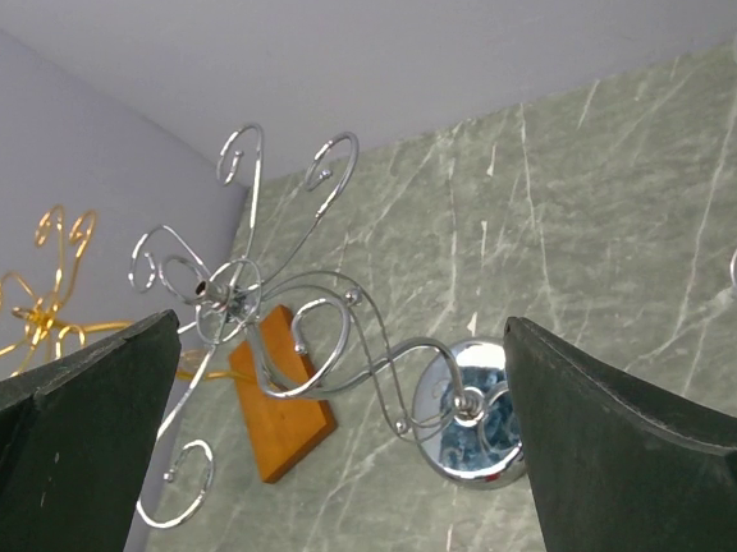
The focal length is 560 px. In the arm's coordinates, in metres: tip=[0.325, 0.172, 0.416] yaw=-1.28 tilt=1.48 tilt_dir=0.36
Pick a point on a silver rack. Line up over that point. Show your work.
Silver rack: at (230, 291)
Spot straight below the gripper: (711, 512)
Gap right in the picture ≈ -0.158 m
Gap up in the picture ≈ 0.102 m
Picture right, in the arm's axes = (cos(yaw), sin(yaw)) = (cos(-1.28), sin(-1.28)) = (0.287, -0.958)
Picture up, in the arm's axes = (-sin(yaw), cos(yaw)) = (0.958, 0.287)
Move = gap right · picture right + gap up · picture up = -0.158 · (0.287, -0.958) + 0.102 · (0.958, 0.287) = (0.052, 0.181) m
Goal = tip + move = (0.325, 0.172) + (0.052, 0.181) = (0.377, 0.353) m
Distance to move = √(0.052² + 0.181²) = 0.188 m
Lined up already (within 0.02 m)? 0.188 ≥ 0.02, so no
